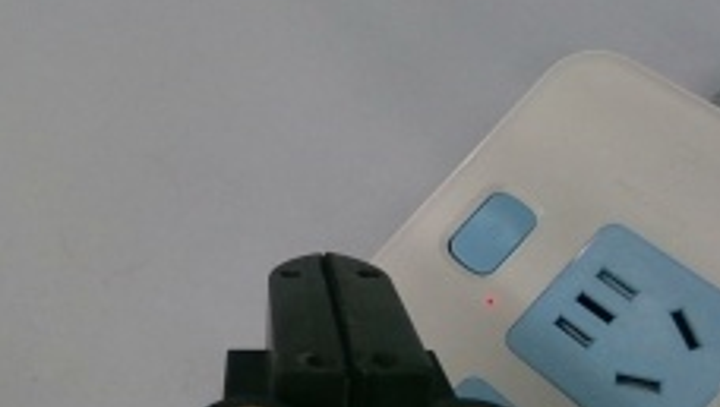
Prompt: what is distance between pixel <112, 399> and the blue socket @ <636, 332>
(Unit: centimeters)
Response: Looks like 12.6 cm.

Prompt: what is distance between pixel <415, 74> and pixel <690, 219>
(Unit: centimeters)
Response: Looks like 8.1 cm.

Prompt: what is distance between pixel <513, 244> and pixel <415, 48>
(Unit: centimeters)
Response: Looks like 7.6 cm.

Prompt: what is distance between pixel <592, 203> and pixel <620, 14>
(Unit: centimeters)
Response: Looks like 7.0 cm.

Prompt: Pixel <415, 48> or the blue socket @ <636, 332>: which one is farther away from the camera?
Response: I think pixel <415, 48>.

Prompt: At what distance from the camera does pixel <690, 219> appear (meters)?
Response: 0.144 m.

